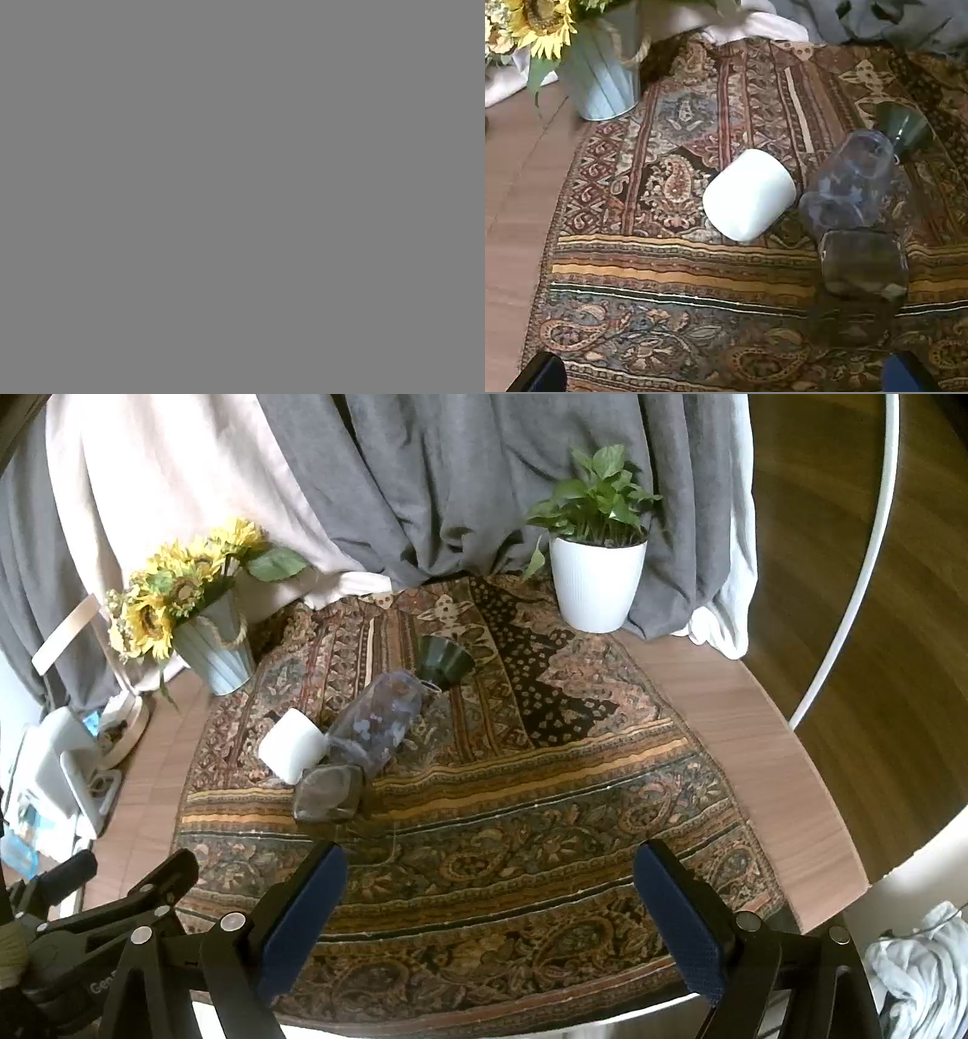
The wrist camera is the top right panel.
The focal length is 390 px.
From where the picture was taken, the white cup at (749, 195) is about 0.330 metres away.
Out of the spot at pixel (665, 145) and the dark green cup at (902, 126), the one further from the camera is the spot at pixel (665, 145).
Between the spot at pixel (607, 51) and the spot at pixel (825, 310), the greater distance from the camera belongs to the spot at pixel (607, 51).
